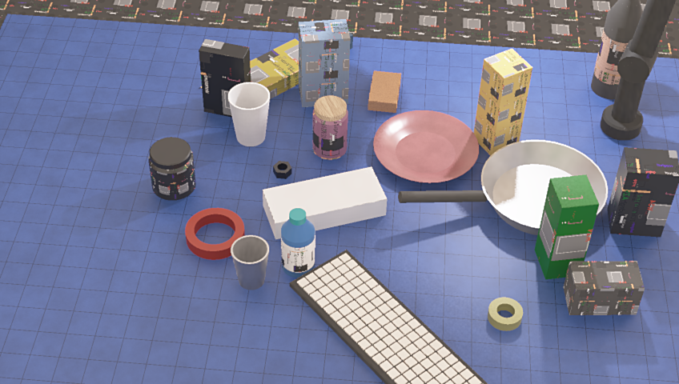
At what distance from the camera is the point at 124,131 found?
7.593 ft

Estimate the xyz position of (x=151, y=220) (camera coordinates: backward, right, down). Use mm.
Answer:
(-2144, -353, 53)

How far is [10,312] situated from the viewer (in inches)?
78.14

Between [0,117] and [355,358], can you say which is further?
[0,117]

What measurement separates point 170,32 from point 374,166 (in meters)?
0.612

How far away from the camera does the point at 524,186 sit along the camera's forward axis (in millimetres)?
2222

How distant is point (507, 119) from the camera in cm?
222.7

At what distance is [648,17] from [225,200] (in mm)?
866

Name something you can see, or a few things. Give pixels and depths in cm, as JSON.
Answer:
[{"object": "pan", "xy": [521, 182], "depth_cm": 222.9}]

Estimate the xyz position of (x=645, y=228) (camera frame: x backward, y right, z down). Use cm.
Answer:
(-212.4, 57.0, 6.8)

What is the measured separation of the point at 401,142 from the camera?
7.555 ft

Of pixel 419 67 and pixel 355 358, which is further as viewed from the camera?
pixel 419 67

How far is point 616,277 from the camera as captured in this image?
6.472 feet

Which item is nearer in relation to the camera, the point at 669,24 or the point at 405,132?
the point at 405,132

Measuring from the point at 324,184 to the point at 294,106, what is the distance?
0.286m

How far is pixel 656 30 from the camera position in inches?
84.09

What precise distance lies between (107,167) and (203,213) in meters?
0.248

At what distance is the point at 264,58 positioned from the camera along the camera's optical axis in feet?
7.967
